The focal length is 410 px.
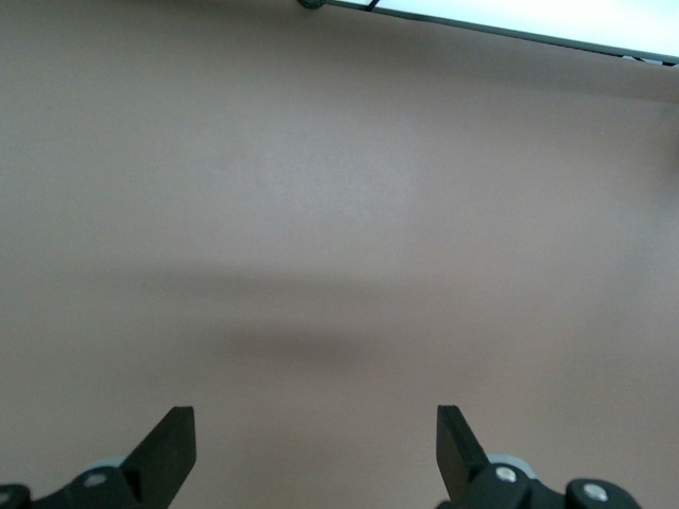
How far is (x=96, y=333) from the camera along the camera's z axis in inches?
19.94

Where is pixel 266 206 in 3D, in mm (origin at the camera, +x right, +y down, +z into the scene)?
(-94, -66, 511)

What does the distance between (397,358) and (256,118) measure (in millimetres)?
358

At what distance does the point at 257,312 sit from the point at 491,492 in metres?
0.452

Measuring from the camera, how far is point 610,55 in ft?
1.763

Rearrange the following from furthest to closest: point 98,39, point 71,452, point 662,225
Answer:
point 662,225 → point 71,452 → point 98,39

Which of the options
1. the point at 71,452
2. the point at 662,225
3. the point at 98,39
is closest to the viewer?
the point at 98,39

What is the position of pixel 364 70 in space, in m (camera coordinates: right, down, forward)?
(0.027, -0.233, 0.506)

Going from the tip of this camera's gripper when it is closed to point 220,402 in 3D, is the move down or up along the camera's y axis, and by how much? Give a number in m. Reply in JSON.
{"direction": "down", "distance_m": 0.124}

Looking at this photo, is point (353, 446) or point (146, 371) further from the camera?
point (353, 446)

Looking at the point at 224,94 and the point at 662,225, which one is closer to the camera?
the point at 224,94

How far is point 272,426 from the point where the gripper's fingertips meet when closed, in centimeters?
42.0

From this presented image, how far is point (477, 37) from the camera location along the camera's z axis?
1.694 feet

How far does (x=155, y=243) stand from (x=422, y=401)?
1.331 ft

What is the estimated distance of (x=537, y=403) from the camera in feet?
1.909

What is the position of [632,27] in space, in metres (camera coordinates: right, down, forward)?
(0.374, -0.300, 0.527)

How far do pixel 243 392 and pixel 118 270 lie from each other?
219 mm

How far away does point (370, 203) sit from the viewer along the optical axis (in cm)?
52.5

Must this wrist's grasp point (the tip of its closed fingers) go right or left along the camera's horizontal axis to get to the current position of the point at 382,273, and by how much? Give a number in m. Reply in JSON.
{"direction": "right", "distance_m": 0.062}

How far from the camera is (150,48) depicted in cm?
47.7

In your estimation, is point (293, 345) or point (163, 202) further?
point (293, 345)

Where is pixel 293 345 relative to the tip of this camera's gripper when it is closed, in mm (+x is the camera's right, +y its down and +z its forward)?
(-54, 50, 370)

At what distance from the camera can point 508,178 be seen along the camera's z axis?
21.29 inches

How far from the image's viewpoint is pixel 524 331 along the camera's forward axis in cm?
56.7

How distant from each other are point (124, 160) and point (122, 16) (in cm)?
16.4

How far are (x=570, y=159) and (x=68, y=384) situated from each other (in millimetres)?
711

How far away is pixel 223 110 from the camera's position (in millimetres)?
493
